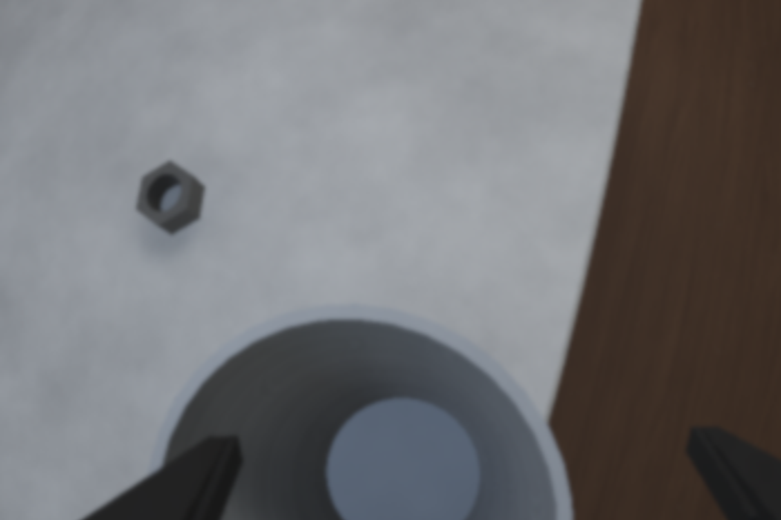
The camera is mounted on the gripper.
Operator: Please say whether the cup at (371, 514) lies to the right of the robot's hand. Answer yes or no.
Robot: No
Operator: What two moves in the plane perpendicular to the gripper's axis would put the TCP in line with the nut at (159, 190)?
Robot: 4.9 inches to the left, 1.2 inches up
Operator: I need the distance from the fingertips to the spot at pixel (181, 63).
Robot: 9.4 inches
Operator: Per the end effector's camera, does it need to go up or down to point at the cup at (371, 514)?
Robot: Down
